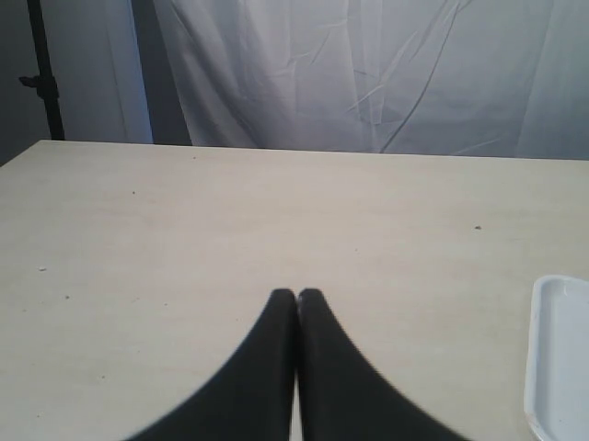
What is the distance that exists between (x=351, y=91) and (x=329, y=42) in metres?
0.090

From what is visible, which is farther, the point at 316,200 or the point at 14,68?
the point at 14,68

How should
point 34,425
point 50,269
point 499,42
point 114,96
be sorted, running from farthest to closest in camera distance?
point 114,96 > point 499,42 > point 50,269 > point 34,425

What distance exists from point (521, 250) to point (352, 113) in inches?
16.41

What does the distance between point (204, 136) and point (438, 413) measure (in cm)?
76.8

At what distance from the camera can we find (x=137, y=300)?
0.395 metres

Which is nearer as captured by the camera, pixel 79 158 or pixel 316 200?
pixel 316 200

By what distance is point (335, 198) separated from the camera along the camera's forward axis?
56.2cm

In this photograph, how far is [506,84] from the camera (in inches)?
29.85

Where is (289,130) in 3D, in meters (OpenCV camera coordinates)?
(-0.007, -0.131, 0.853)

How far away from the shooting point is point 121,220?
507 millimetres

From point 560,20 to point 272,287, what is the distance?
0.629 m

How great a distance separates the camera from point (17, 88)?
32.05 inches

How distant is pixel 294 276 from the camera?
430mm

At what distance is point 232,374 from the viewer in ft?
0.251

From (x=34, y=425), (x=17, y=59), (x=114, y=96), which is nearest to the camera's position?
(x=34, y=425)

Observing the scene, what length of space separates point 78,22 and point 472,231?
2.565 feet

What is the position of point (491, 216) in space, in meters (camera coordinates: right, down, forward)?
(0.232, 0.019, 0.532)

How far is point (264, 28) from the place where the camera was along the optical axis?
0.766 m

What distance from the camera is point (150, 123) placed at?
38.92 inches

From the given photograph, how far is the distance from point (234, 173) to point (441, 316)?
1.104 ft

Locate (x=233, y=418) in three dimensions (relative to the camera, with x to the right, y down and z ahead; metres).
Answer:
(-0.008, 0.030, 0.063)

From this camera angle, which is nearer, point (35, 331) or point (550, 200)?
point (35, 331)
